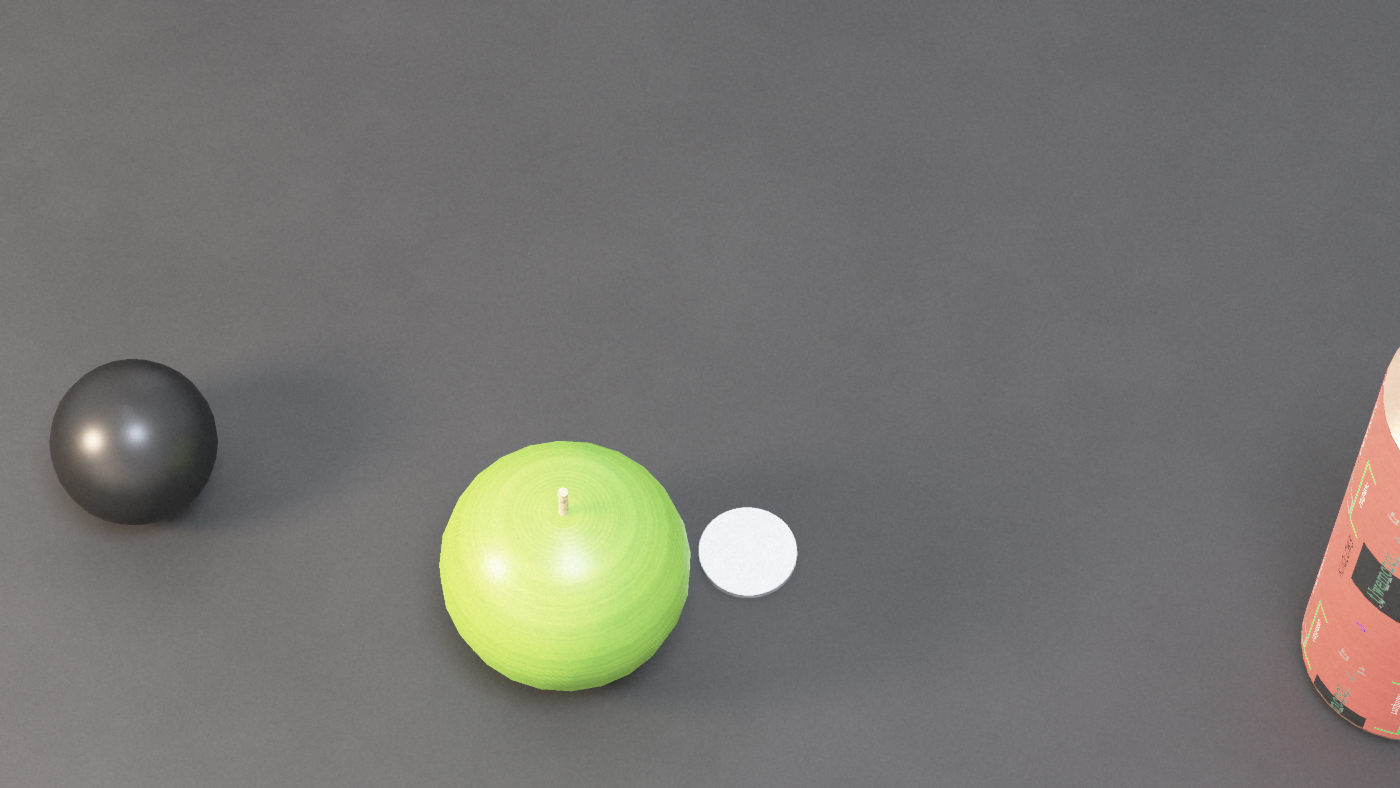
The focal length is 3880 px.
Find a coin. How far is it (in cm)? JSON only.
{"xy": [747, 552], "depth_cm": 100.7}
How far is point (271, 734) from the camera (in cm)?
98.2
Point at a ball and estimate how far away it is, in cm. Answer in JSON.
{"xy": [133, 442], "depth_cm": 97.7}
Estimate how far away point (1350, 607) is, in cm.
94.5
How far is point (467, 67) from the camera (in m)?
1.083
